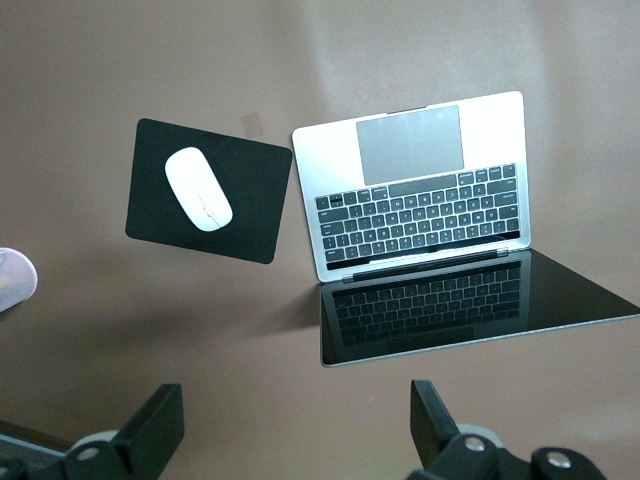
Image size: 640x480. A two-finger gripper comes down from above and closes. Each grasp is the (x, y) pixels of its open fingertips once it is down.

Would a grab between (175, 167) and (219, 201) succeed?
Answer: No

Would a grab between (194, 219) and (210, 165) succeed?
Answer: No

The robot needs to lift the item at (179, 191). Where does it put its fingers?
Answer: [[175, 202], [226, 177]]

